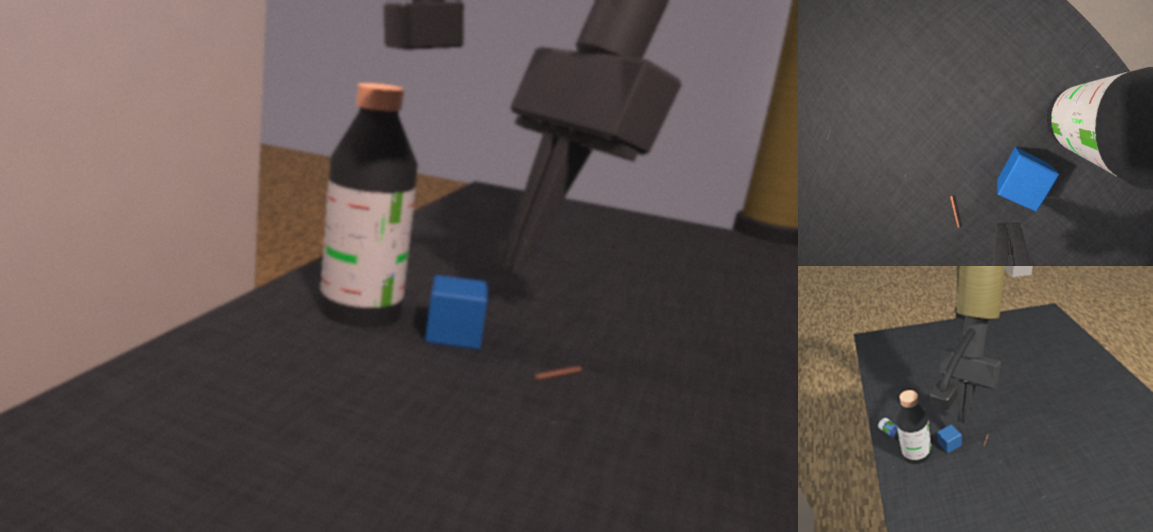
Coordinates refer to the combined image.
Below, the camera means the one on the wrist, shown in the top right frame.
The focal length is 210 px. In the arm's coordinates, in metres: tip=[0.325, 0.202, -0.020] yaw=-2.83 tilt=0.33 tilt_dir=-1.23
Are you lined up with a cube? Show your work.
Cube: at (1026, 179)
Where the gripper would land: (1004, 196)
Gap right in the image ≈ 0.016 m
Gap up in the image ≈ 0.030 m
Image right, in the arm's axes = (cos(yaw), sin(yaw)) = (cos(-2.83), sin(-2.83)) = (-0.952, -0.307)
Image up, in the arm's axes = (-sin(yaw), cos(yaw)) = (0.307, -0.952)
Move = gap right · image right + gap up · image up = 0.016 · (-0.952, -0.307) + 0.030 · (0.307, -0.952) = (-0.006, -0.033) m
New position = tip + move = (0.325, 0.202) + (-0.006, -0.033) = (0.319, 0.169) m
Length of the move = √((-0.006)² + (-0.033)²) = 0.034 m
Lined up (within 0.02 m)? 0.034 ≥ 0.02, so no
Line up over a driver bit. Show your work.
Driver bit: at (955, 211)
Where the gripper would land: (1004, 196)
Gap right in the image ≈ -0.049 m
Gap up in the image ≈ -0.015 m
Image right, in the arm's axes = (cos(yaw), sin(yaw)) = (cos(-2.83), sin(-2.83)) = (-0.952, -0.307)
Image up, in the arm's axes = (-sin(yaw), cos(yaw)) = (0.307, -0.952)
Move = gap right · image right + gap up · image up = -0.049 · (-0.952, -0.307) + (-0.015) · (0.307, -0.952) = (0.042, 0.029) m
New position = tip + move = (0.325, 0.202) + (0.042, 0.029) = (0.367, 0.231) m
Length of the move = √(0.042² + 0.029²) = 0.051 m
Lined up before the move (within 0.02 m)? 0.051 ≥ 0.02, so no
